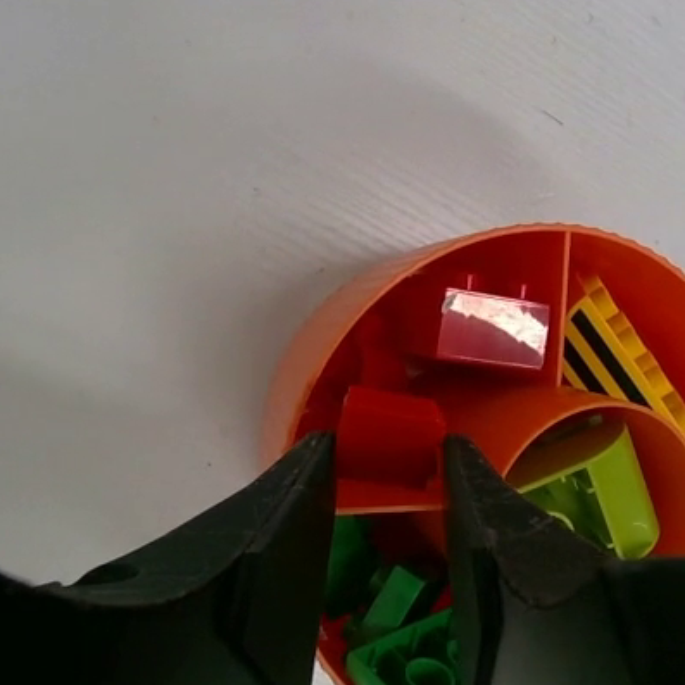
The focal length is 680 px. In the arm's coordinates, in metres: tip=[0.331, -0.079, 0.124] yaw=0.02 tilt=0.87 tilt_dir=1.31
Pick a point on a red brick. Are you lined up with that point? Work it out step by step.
Red brick: at (392, 432)
Going straight down, the gripper lands at: (383, 447)
Error right in the image ≈ 0.002 m
Error up in the image ≈ 0.004 m
Image right, in the arm's axes = (cos(yaw), sin(yaw)) = (cos(0.02), sin(0.02)) = (1.000, 0.020)
Image up, in the arm's axes = (-sin(yaw), cos(yaw)) = (-0.020, 1.000)
Move = error right × image right + error up × image up = 0.002 × (1.000, 0.020) + 0.004 × (-0.020, 1.000) = (0.002, 0.004) m
New position = tip + move = (0.331, -0.079) + (0.002, 0.004) = (0.333, -0.075) m
Length of the move = √(0.002² + 0.004²) = 0.004 m
Lined up (within 0.02 m)? 0.004 < 0.02, so yes
